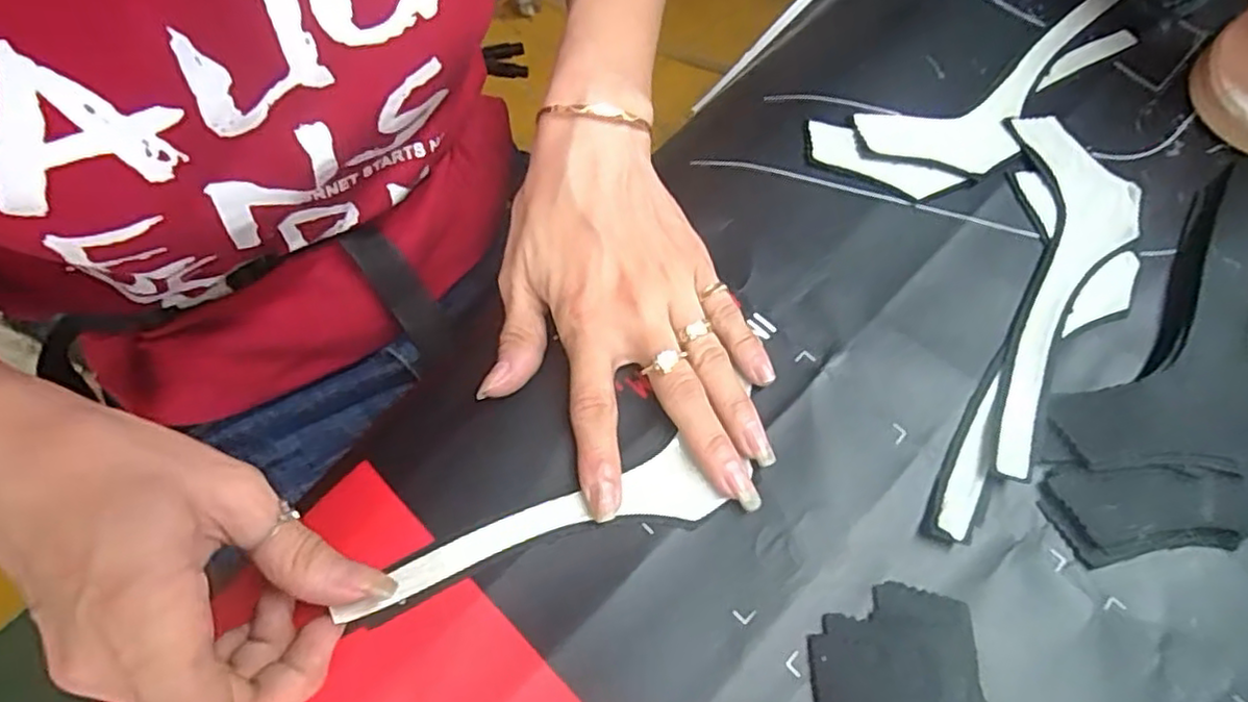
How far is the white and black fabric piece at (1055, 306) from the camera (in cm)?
29.7
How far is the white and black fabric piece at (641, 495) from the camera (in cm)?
26.9
